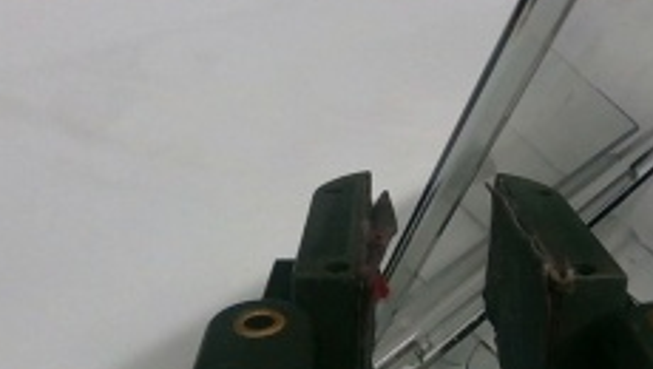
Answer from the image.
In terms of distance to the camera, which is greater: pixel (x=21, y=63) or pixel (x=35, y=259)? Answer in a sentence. Of pixel (x=21, y=63) and pixel (x=35, y=259), the more remote from the camera is pixel (x=21, y=63).
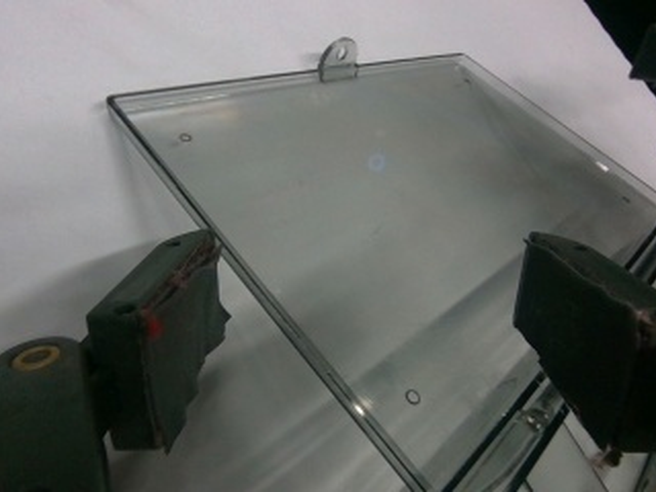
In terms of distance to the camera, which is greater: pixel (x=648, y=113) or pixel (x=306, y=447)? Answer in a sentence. Of pixel (x=648, y=113) and pixel (x=306, y=447), the more remote from the camera is pixel (x=648, y=113).
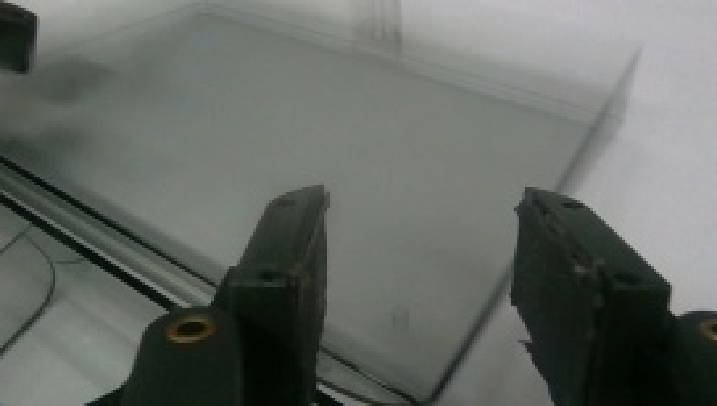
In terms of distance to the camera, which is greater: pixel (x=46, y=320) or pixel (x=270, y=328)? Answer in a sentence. Of pixel (x=46, y=320) and pixel (x=270, y=328), the more remote from the camera is pixel (x=46, y=320).
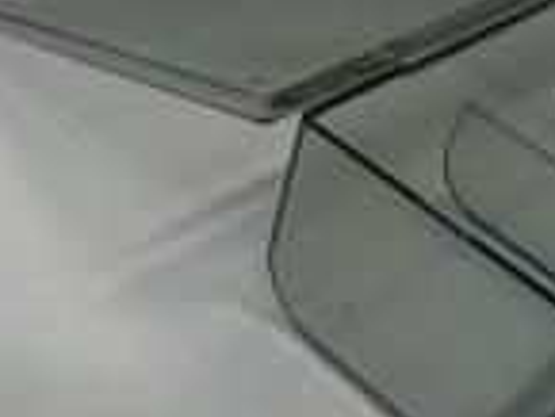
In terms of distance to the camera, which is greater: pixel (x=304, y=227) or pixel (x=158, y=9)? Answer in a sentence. Of pixel (x=304, y=227) and pixel (x=158, y=9), the more remote from the camera is pixel (x=158, y=9).
